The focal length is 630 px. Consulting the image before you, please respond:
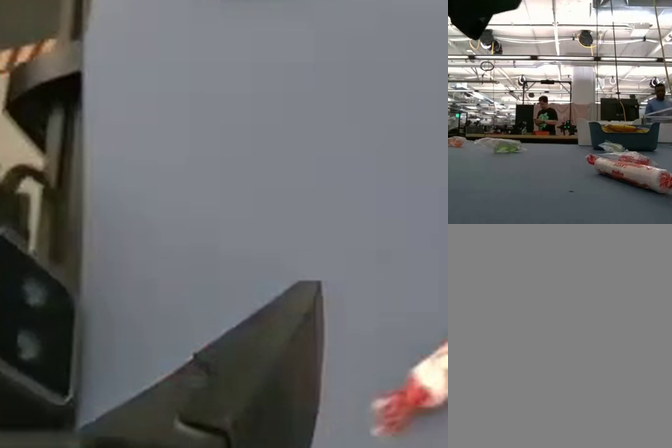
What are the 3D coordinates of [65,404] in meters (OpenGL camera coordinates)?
(-0.044, -0.052, -0.200)

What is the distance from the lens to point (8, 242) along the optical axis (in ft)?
0.656

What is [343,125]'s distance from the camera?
0.248 m

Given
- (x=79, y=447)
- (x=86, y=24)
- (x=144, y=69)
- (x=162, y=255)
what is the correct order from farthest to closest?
(x=86, y=24)
(x=144, y=69)
(x=162, y=255)
(x=79, y=447)

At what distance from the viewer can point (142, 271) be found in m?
0.235

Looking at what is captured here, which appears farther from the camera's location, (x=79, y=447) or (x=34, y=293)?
(x=34, y=293)

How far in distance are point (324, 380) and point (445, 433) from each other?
3.9 cm

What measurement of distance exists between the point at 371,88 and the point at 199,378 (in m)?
0.207

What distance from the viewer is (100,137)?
0.933 feet

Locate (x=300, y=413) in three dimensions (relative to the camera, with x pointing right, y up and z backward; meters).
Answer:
(0.011, -0.026, -0.088)

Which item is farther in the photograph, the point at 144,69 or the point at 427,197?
the point at 144,69

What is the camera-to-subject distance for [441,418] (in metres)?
0.170

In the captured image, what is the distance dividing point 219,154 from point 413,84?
0.085 m

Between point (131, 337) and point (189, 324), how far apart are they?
1.9cm

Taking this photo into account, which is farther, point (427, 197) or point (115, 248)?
point (115, 248)

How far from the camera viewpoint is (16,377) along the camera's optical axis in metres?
0.182

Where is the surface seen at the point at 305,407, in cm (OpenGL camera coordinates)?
(1.1, -2.6, -8.9)

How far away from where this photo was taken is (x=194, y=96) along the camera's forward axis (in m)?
0.285

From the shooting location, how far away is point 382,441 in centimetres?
17.2

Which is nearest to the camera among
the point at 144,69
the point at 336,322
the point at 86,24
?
the point at 336,322

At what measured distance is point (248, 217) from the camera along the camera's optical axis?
0.770ft
